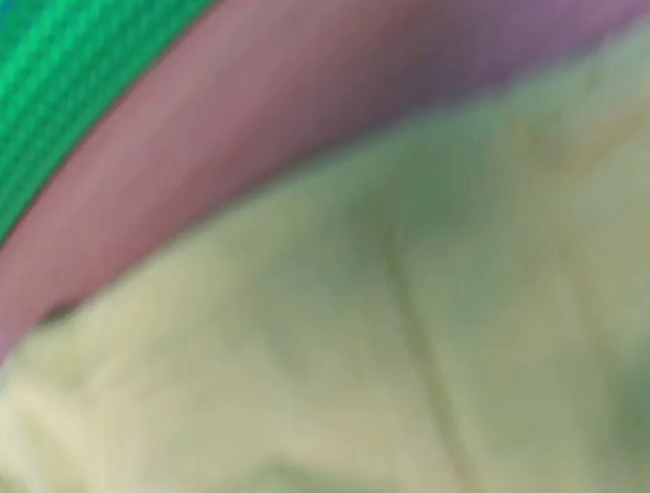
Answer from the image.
Q1. What's the distance to the spot at pixel column 227, row 373 from the camera position? Report lengths in metres.
A1. 0.177 meters

Q2. Identify the one closer to the camera: the spot at pixel column 381, row 406 or the spot at pixel column 189, row 276.
A2. the spot at pixel column 381, row 406

Q3. The spot at pixel column 146, row 100 is how far from the camera? Report lengths in metres.
A3. 0.215 meters

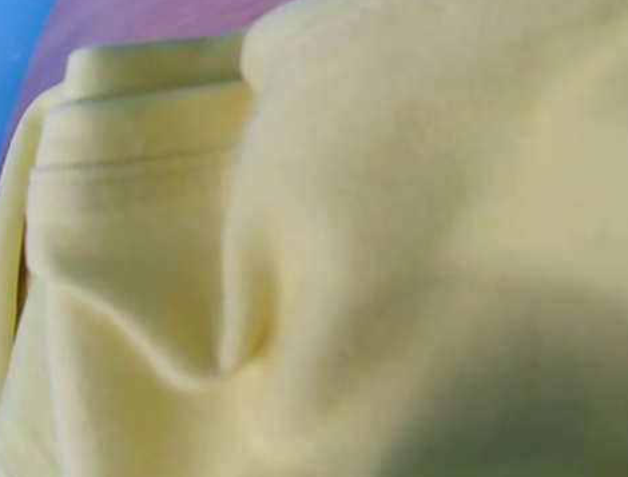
Q4. What's the distance to the spot at pixel column 139, row 156 from the camera position? Report lengths in metres.
A4. 0.154 meters

Q5. Identify the one closer to the camera: the spot at pixel column 95, row 418 or the spot at pixel column 625, row 187.
A5. the spot at pixel column 625, row 187

Q6. The spot at pixel column 106, row 226 is how far from the camera? Report lengths in metres.
A6. 0.151 meters

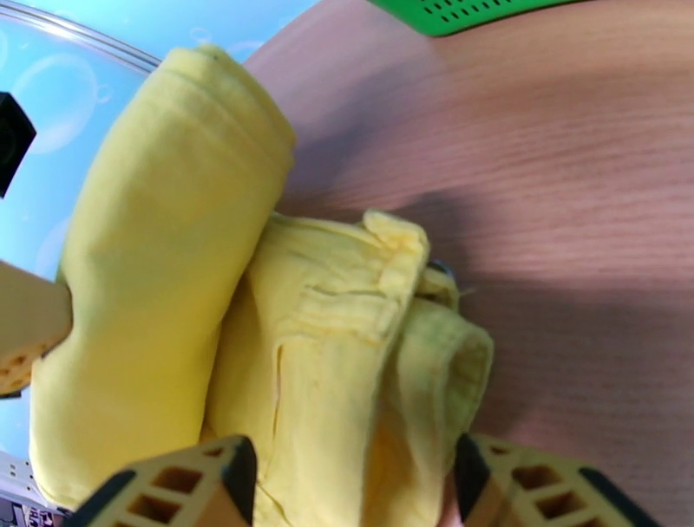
Q7. What's the distance to the spot at pixel column 281, row 452 from the camera position? Report lengths in metres.
A7. 0.130 meters

Q8. Identify the one closer to the camera: the spot at pixel column 77, row 146 or the spot at pixel column 651, row 344.
A8. the spot at pixel column 651, row 344

Q9. The spot at pixel column 547, row 362 is how far from the camera? Report lengths in metres.
A9. 0.113 meters

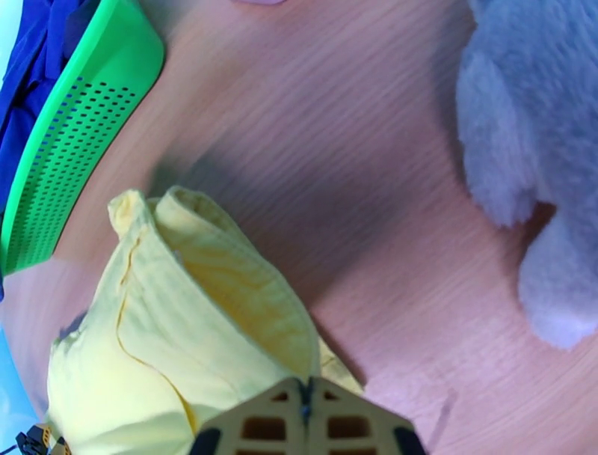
Q10. What's the distance to the spot at pixel column 425, row 112 from the camera position? Report lengths in metres.
A10. 0.147 meters

Q11. Identify the one closer to the camera: the spot at pixel column 485, row 117 or the spot at pixel column 92, row 65.
A11. the spot at pixel column 485, row 117

Q12. The spot at pixel column 427, row 358 is how far from the camera? Report lengths in metres.
A12. 0.149 meters

